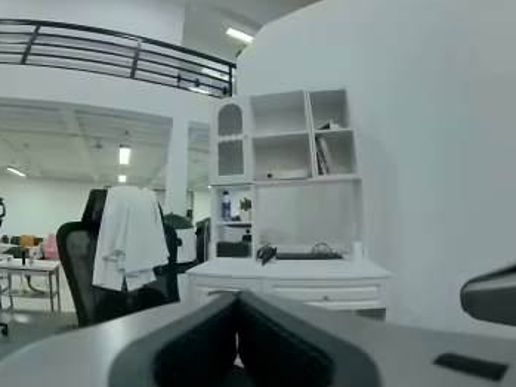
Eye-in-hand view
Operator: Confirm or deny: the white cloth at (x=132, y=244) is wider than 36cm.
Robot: Nope
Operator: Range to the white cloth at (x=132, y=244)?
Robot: About 82.1cm
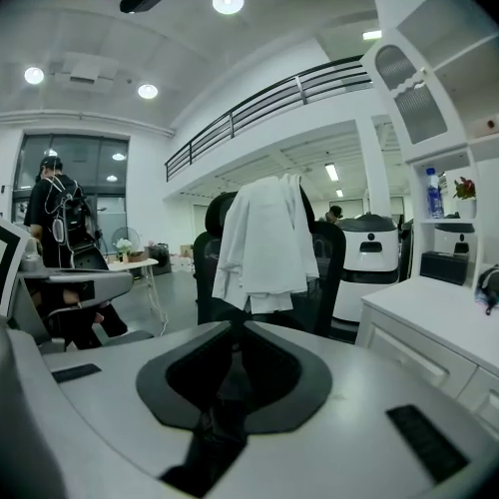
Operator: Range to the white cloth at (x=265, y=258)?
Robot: About 38.9cm
